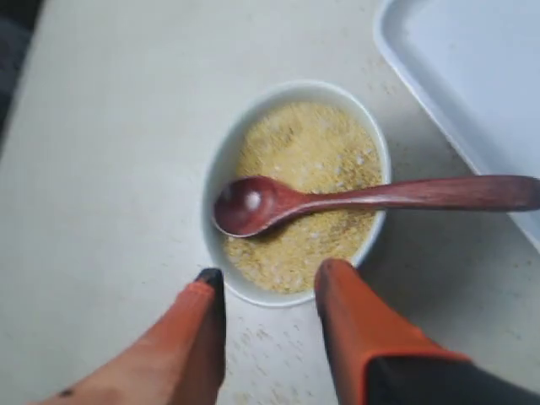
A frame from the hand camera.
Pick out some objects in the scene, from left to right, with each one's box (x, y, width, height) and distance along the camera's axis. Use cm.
1. white bowl: [202, 80, 189, 227], 27.1 cm
2. red wooden spoon: [213, 176, 327, 61], 25.2 cm
3. white tray: [375, 0, 165, 251], 23.9 cm

